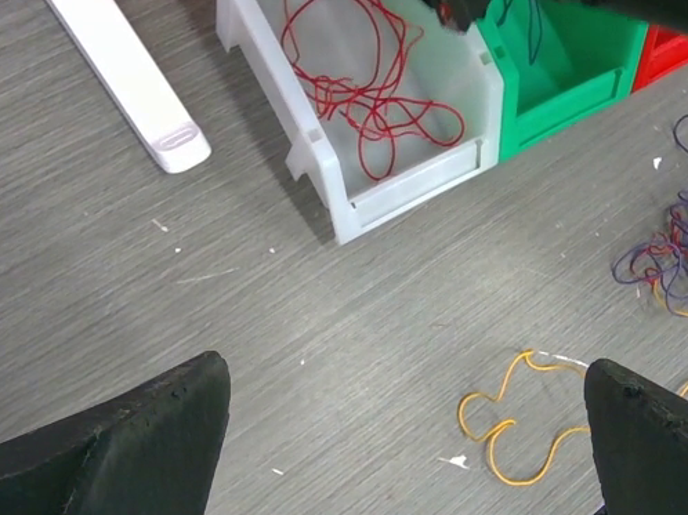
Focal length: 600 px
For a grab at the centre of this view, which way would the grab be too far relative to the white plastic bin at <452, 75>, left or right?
Left
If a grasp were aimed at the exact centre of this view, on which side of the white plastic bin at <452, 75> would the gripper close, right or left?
Left
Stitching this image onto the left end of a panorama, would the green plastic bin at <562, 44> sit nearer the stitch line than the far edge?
Yes
